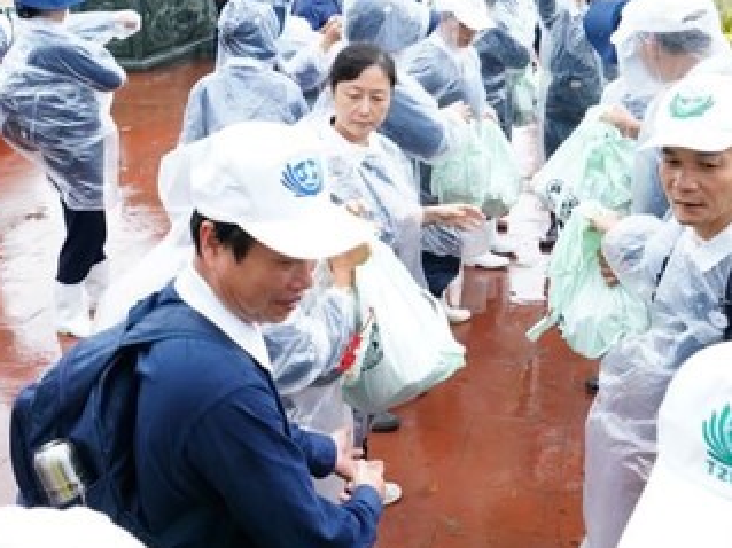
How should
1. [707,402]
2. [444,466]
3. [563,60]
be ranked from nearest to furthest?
[707,402] < [444,466] < [563,60]

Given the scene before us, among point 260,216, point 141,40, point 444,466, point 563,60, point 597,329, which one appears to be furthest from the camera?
point 141,40

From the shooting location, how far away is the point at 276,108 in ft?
15.3

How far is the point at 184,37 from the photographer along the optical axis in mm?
12726

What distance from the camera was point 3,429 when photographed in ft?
14.1

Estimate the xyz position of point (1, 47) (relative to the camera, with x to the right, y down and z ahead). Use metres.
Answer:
(-2.21, -1.38, 6.20)

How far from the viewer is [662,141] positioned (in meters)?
2.30

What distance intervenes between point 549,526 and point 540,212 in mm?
3703

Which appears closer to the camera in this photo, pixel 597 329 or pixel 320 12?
pixel 597 329

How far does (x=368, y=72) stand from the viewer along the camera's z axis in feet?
10.9

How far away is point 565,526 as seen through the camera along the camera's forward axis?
3458mm

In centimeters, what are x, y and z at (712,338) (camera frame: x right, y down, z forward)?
(77, 14, 229)

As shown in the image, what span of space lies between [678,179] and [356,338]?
2.85 ft

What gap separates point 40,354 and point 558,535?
9.21ft

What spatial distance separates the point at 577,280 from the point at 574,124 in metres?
2.95

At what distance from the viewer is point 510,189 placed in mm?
4813

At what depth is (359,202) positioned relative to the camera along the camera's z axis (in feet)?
10.4

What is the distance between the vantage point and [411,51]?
4776 millimetres

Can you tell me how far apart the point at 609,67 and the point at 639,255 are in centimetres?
335

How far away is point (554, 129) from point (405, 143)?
2.22 meters

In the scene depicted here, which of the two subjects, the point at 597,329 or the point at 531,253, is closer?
the point at 597,329

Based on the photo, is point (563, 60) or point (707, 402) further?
point (563, 60)

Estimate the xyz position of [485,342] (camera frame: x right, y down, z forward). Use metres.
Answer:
(0.58, 0.33, 4.96)
